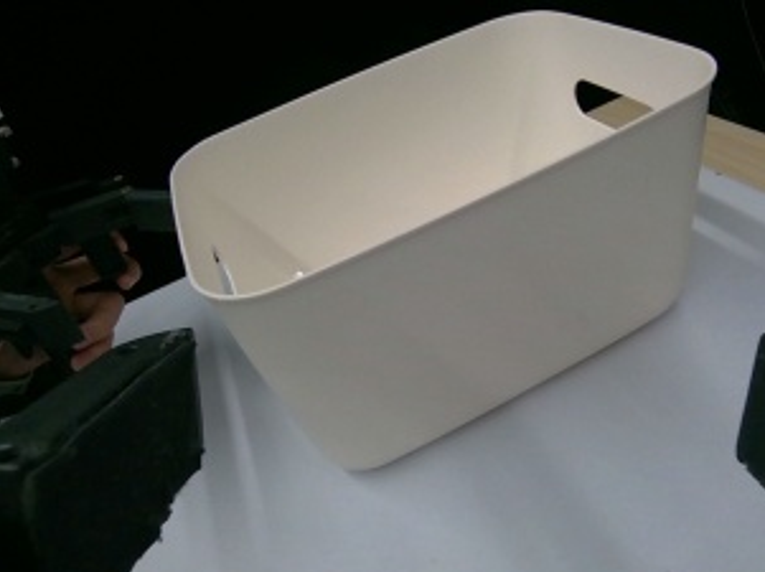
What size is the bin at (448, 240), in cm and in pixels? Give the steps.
True size ~ 22.8 cm
Edges: (229, 331), (705, 119)
Size in pixels = sqrt((705 - 229)**2 + (331 - 119)**2) = 521 px
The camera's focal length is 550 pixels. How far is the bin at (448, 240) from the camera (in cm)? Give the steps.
Distance from the camera = focal length * true size / size in pixels = 550 * 22.8 / 521 = 24.1 cm
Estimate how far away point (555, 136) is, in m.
0.397
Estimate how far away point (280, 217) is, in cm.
37.8
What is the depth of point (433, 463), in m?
0.304
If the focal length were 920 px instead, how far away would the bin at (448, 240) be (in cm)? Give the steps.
Distance from the camera = focal length * true size / size in pixels = 920 * 22.8 / 521 = 40.3 cm
